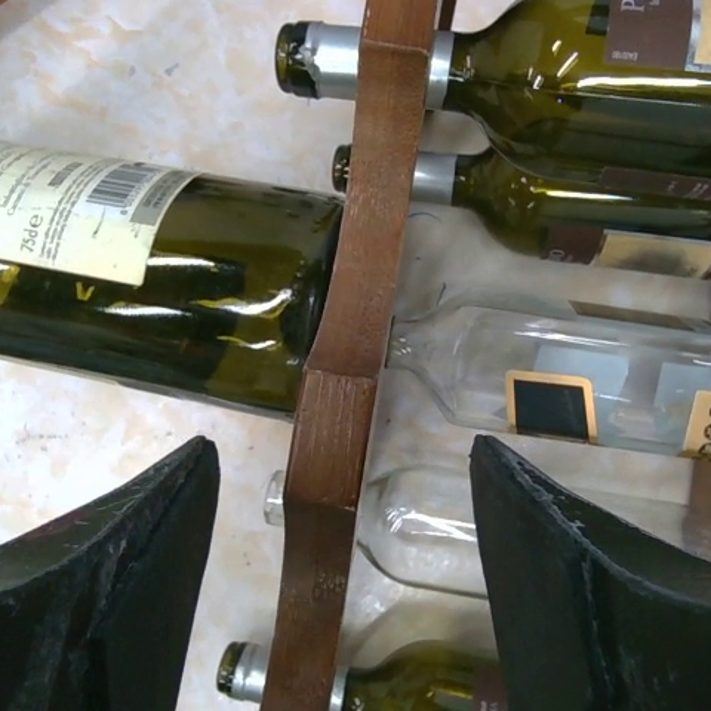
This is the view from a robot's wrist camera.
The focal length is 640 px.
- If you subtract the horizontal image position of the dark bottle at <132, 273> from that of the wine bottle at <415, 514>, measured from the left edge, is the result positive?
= yes
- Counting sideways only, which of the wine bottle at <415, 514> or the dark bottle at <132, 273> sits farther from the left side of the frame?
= the wine bottle
